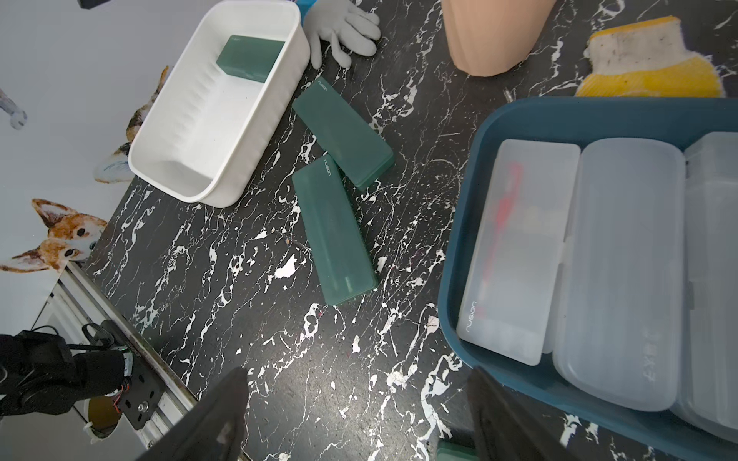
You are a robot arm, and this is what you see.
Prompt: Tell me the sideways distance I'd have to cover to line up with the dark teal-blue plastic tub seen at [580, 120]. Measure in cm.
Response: 21.0 centimetres to the right

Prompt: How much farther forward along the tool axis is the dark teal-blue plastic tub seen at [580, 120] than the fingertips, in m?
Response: 0.204 metres

